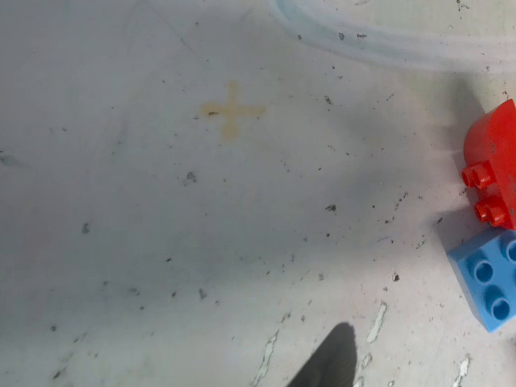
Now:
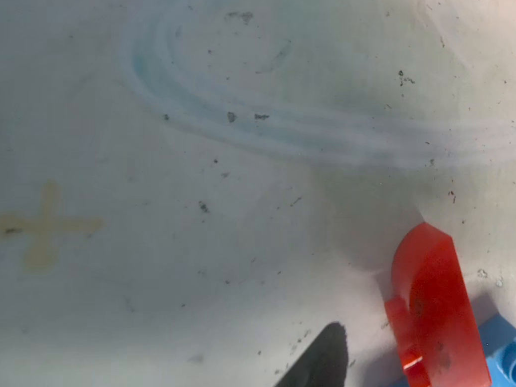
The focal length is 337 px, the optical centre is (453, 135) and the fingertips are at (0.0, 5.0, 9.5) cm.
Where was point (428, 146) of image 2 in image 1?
[483, 56]
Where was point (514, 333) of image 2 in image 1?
out of view
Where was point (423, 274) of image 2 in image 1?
[494, 121]
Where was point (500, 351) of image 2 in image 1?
out of view
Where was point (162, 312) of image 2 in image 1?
[307, 172]
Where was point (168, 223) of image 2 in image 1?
[306, 111]
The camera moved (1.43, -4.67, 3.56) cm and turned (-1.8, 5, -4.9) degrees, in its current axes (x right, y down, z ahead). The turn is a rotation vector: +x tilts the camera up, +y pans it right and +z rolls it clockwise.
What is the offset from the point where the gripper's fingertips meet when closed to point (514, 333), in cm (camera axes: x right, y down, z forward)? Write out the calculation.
Match in image 1: out of view, so can't triangulate
Estimated depth ≈ 12.9 cm
Right of the camera ≈ 2.4 cm
Down from the camera ≈ 7.1 cm
Offset = (right, down, depth) − fingertips = (2.4, 7.1, 12.9) − (0.0, 5.0, 9.5) = (2.4, 2.1, 3.4) cm
Would closing now pinch that exact spot? no
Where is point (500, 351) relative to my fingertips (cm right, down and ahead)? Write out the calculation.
Match in image 1: out of view, so can't triangulate
Estimated depth ≈ 12.5 cm
Right of the camera ≈ 1.8 cm
Down from the camera ≈ 7.5 cm
Offset = (right, down, depth) − fingertips = (1.8, 7.5, 12.5) − (0.0, 5.0, 9.5) = (1.8, 2.5, 3.0) cm
Would closing now pinch that exact spot? no
